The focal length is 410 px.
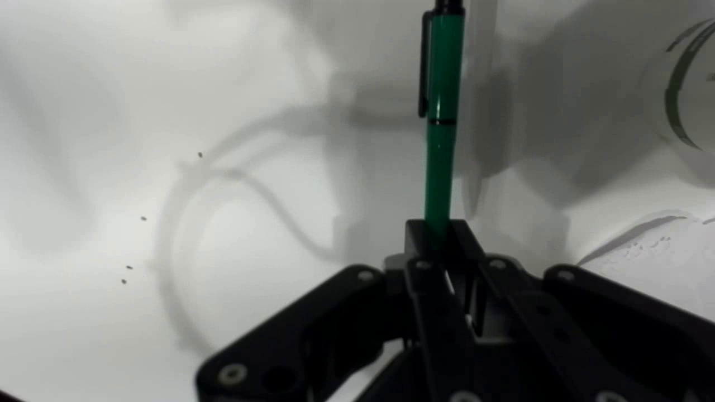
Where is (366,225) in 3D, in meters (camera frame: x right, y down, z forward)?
(0.003, 0.013, 0.237)

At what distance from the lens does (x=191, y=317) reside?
24.9 centimetres

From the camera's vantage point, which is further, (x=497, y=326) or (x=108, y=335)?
(x=108, y=335)

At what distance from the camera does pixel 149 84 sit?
20.2 centimetres

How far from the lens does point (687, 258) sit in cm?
25.9

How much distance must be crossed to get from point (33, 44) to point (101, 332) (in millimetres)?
163

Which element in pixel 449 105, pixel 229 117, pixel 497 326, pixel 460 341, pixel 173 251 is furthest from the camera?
pixel 173 251

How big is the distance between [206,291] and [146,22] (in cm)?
14.7

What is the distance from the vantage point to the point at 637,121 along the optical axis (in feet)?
0.743

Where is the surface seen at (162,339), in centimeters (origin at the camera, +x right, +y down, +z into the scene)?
(-12.2, 8.4, 25.3)

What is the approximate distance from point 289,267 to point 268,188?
0.162 feet

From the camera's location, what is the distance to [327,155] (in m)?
0.221

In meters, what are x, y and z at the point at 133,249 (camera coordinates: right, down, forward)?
(-0.127, 0.027, 0.230)

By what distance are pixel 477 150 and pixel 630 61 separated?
3.54 inches

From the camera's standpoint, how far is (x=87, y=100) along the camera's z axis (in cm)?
20.3

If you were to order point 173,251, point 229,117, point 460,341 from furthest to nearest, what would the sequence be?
point 173,251, point 229,117, point 460,341

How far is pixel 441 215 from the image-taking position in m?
0.159

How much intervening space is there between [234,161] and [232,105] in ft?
0.094

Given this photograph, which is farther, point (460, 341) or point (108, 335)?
point (108, 335)

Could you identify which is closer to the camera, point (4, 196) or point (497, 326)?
point (497, 326)

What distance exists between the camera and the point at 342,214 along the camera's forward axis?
0.233m

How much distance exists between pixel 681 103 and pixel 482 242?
0.399ft

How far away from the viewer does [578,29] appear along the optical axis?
21.0 cm
